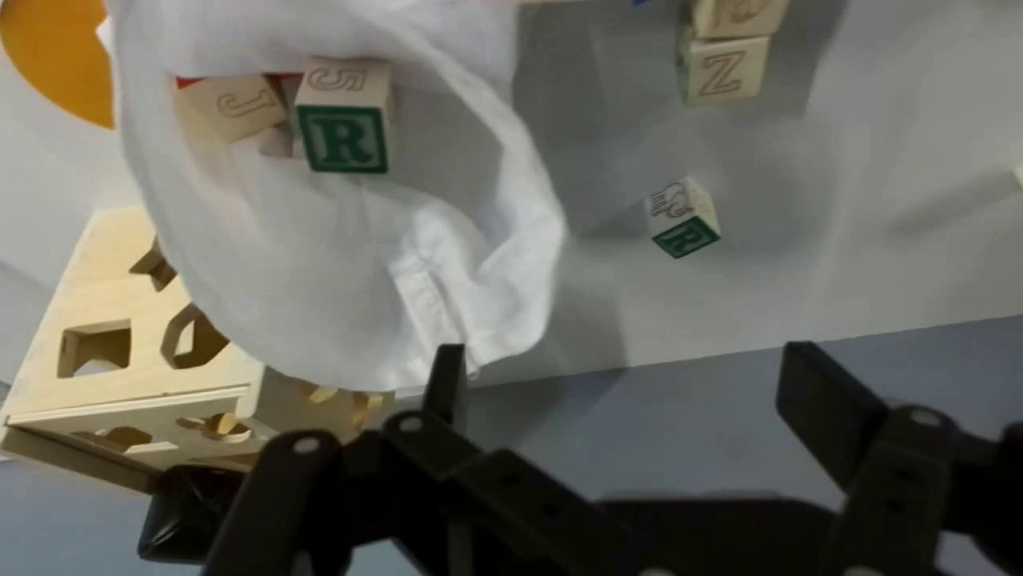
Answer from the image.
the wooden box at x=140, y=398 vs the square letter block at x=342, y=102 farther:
The wooden box
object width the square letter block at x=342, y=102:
0.03 meters
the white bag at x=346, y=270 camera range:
0.22 meters
